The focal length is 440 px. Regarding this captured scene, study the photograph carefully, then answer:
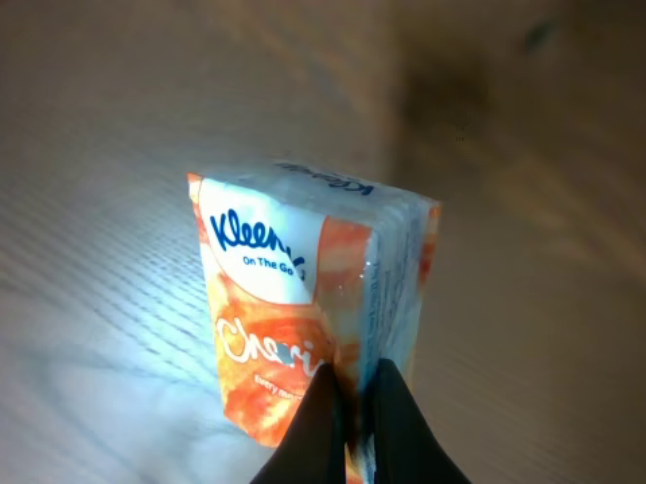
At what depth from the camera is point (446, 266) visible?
239 millimetres

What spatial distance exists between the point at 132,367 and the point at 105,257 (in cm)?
6.7

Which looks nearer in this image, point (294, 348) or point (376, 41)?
point (294, 348)

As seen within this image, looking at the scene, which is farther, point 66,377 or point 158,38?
point 66,377

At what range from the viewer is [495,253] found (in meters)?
0.236

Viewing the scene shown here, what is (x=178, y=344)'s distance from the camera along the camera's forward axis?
0.258 m

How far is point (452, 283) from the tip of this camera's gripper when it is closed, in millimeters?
161

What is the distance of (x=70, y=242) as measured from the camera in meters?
0.250

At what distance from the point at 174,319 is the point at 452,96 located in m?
0.196

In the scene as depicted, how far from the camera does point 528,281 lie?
9.35 inches

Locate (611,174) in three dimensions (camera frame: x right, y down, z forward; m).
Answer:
(0.155, -0.036, 0.224)

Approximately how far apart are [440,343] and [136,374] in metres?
0.179

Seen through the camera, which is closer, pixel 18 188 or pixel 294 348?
pixel 294 348

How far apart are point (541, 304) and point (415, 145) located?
115mm

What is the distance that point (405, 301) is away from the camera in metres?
0.106

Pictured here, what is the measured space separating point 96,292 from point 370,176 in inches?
6.62

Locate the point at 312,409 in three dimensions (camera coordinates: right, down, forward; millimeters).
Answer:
(-2, 28, 72)

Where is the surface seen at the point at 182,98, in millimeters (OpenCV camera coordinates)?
(-73, -75, 230)

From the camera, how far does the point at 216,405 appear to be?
264 millimetres

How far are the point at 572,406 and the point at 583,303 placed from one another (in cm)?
6.5

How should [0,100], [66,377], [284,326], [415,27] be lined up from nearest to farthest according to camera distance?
[284,326] < [415,27] < [0,100] < [66,377]

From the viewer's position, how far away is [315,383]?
8.1 centimetres

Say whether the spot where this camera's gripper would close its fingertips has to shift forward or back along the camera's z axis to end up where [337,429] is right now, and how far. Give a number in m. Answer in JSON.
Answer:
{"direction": "back", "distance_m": 0.025}

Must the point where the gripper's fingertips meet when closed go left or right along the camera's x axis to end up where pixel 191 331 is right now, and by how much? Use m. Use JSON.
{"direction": "left", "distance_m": 0.080}

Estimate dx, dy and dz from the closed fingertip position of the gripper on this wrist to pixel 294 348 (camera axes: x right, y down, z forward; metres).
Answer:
(-0.012, -0.011, 0.003)

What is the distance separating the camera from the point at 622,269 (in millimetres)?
233

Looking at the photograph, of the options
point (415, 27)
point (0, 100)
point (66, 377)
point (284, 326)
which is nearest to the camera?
point (284, 326)
